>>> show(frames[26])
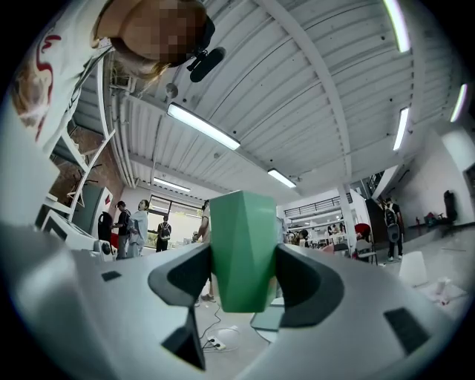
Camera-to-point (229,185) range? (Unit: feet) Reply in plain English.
13.0ft from the camera.
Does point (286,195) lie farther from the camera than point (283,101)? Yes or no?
yes
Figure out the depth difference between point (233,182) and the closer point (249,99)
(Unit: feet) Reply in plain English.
About 7.7ft further away.
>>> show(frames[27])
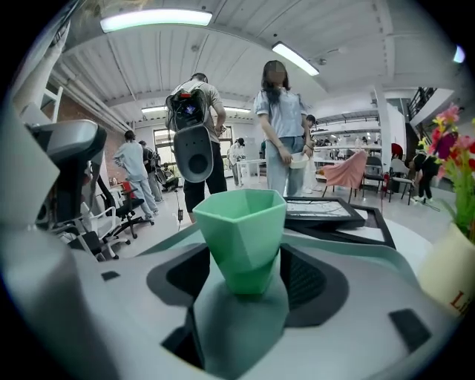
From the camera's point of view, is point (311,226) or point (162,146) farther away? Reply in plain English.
Point (162,146) lies farther out.
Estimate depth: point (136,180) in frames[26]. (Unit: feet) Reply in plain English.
12.2ft or so.
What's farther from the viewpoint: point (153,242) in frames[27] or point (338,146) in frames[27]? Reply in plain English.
Point (338,146) in frames[27] lies farther out.
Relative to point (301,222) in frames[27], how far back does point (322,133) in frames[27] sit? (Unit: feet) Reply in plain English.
by 7.7ft
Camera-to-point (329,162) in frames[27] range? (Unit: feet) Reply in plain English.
8.9ft from the camera.
